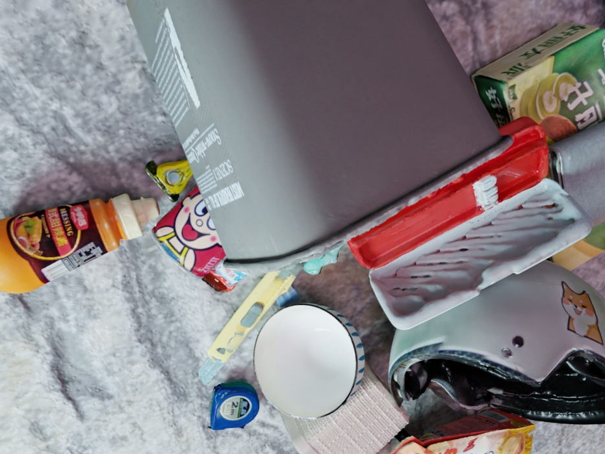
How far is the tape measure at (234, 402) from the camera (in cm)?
66.0
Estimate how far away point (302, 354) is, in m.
0.593
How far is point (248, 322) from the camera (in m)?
0.613
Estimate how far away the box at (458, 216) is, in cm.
53.4
